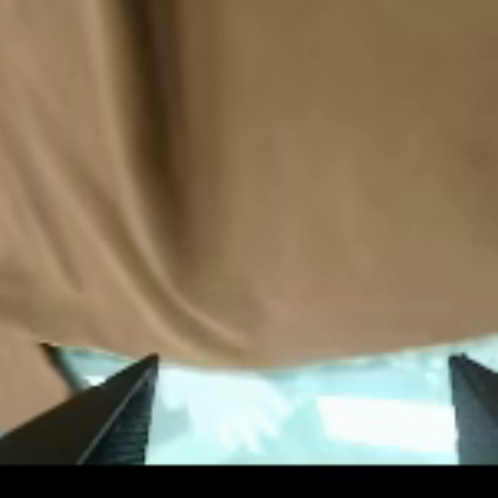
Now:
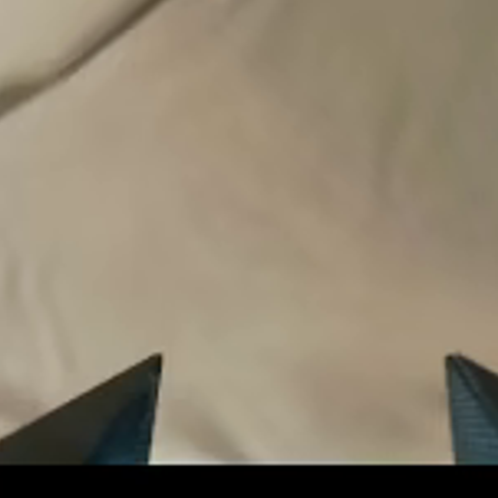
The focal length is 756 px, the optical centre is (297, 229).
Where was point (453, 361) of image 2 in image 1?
on the gripper
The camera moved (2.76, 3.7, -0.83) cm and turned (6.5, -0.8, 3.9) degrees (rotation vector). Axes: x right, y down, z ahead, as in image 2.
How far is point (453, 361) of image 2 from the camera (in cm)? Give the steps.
Match in image 1: it moves with the camera, so can't triangulate
Depth by eye ~ 19.1 cm
